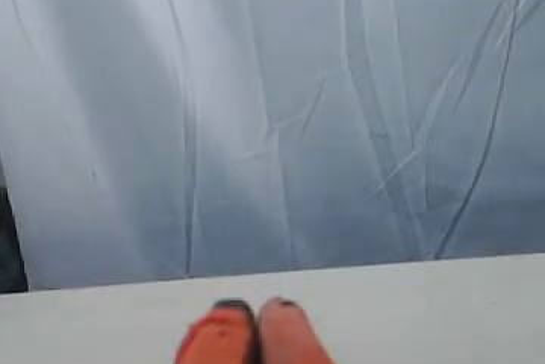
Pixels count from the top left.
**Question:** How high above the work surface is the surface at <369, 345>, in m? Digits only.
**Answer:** 0.000

